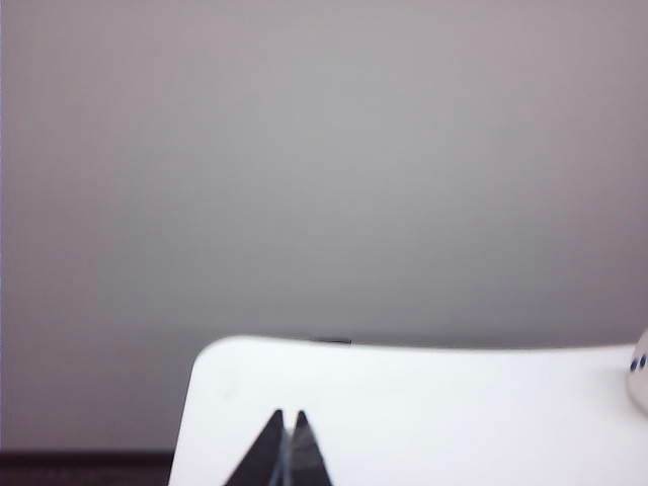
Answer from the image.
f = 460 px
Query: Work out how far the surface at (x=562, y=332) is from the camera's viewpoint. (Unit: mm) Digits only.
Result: 983
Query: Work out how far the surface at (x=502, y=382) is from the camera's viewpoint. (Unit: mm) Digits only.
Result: 505
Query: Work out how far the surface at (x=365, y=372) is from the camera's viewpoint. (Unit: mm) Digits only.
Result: 500
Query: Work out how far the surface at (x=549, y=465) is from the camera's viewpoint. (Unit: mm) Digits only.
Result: 411
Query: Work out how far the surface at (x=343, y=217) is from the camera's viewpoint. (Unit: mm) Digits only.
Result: 821
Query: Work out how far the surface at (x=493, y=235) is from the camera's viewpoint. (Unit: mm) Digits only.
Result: 860
